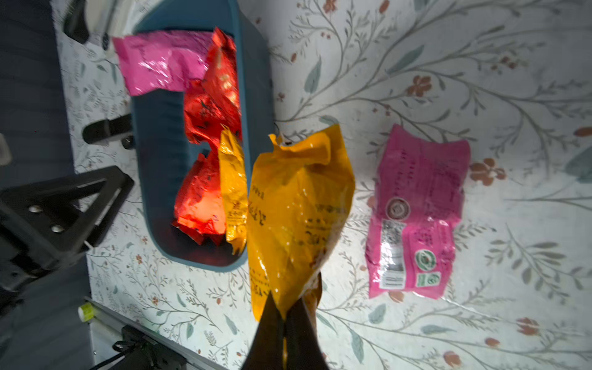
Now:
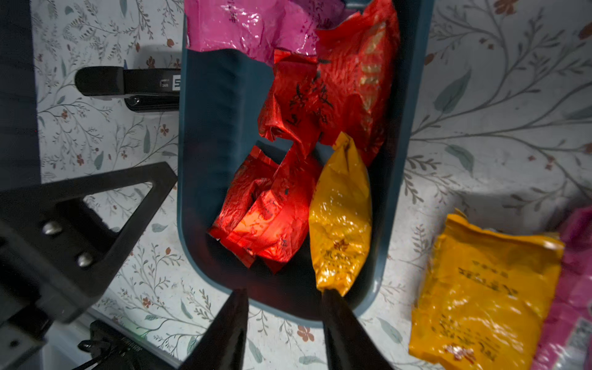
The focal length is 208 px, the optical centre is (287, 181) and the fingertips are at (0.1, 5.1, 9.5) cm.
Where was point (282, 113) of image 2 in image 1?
[193, 122]
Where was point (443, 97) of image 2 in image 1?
[309, 82]
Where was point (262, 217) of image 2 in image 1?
[195, 200]
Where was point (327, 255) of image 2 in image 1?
[229, 214]
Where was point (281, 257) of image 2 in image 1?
[218, 230]
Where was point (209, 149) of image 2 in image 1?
[164, 161]
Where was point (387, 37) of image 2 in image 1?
[226, 55]
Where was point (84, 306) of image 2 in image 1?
[59, 259]
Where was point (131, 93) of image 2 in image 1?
[116, 135]
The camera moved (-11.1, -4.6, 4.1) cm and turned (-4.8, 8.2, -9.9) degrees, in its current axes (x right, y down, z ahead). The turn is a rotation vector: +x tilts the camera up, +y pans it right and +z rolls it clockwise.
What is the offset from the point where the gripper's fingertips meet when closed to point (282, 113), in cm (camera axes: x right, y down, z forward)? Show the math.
In image 1: (193, 122)
Lens distortion: small
Without the rotation = (193, 122) rotated by (4.8, -8.2, 9.9) degrees = (166, 77)
Shift in x = 166 - 282 = -116 px
Pixels from centre = 166 - 287 = -121 px
Depth = (focal length × move right - pixels from centre × move ahead) / shift = (208 × (-11.1) - (-121) × 4.1) / (-116) = (-2308.8 - (-496.1)) / (-116) = -1812.7 / (-116) = 15.6 cm
Right of the camera ≈ -0.4 cm
Down from the camera ≈ -4.8 cm
From the fingertips = (right, down, depth) - fingertips = (-0.4, -4.8, 15.6) - (0.1, 5.1, 9.5) = (-0.5, -9.9, 6.1) cm
Would the fingertips close on that exact spot? no
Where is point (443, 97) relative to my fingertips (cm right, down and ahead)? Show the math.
In image 1: (309, 82)
Lens distortion: small
Without the rotation = (309, 82) rotated by (4.8, -8.2, 9.9) degrees = (298, 64)
Shift in x = 298 - 443 = -145 px
Pixels from centre = 298 - 287 = 11 px
Depth = (focal length × move right - pixels from centre × move ahead) / shift = (208 × (-11.1) - 11 × 4.1) / (-145) = (-2308.8 - 45.1) / (-145) = -2353.9 / (-145) = 16.2 cm
Right of the camera ≈ 12.2 cm
Down from the camera ≈ -6.2 cm
From the fingertips = (right, down, depth) - fingertips = (12.2, -6.2, 16.2) - (0.1, 5.1, 9.5) = (12.1, -11.3, 6.7) cm
Would the fingertips close on that exact spot? no
